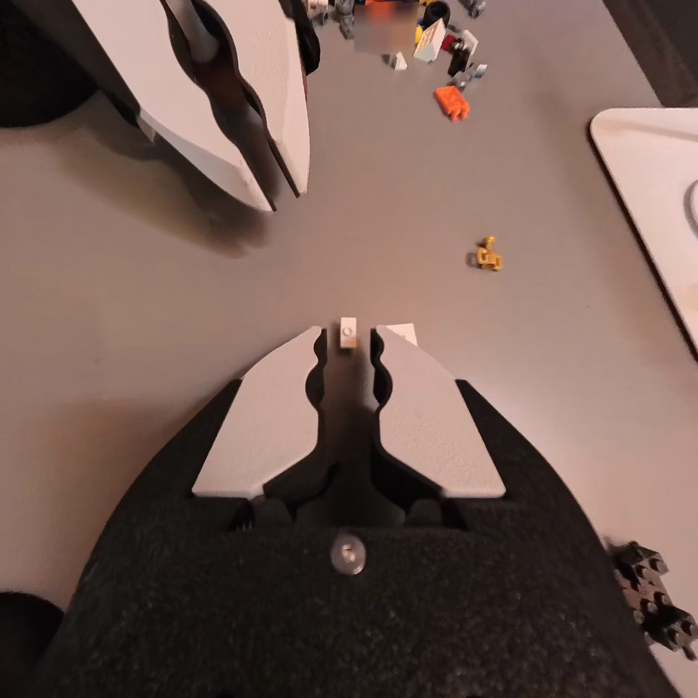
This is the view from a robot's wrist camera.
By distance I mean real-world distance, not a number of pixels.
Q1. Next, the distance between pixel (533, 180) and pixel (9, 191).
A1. about 324 mm

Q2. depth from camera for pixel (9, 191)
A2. about 164 mm

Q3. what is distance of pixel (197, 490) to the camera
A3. about 63 mm

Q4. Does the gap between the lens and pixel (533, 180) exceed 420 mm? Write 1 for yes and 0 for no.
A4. 0

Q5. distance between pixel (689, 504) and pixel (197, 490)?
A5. about 229 mm

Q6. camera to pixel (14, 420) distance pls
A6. about 132 mm

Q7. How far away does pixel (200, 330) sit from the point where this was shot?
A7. about 152 mm

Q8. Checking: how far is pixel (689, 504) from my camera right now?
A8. about 150 mm

